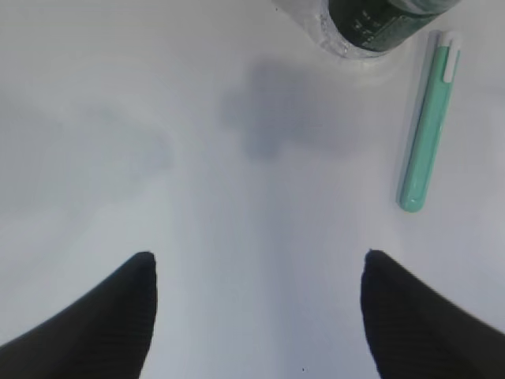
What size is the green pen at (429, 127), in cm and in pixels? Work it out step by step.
True size: about 12.8 cm
Opposite edges: (409, 212), (453, 30)
Size in the image = sqrt((453 - 409)^2 + (212 - 30)^2) = 187 px
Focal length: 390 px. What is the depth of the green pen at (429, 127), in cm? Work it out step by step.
Distance from the camera = focal length * true size / size in the image = 390 * 12.8 / 187 = 26.7 cm
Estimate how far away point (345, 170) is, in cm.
27.2
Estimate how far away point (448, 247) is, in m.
0.281
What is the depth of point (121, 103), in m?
0.253
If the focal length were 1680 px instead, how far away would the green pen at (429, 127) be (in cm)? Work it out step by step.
Distance from the camera = focal length * true size / size in the image = 1680 * 12.8 / 187 = 115.0 cm
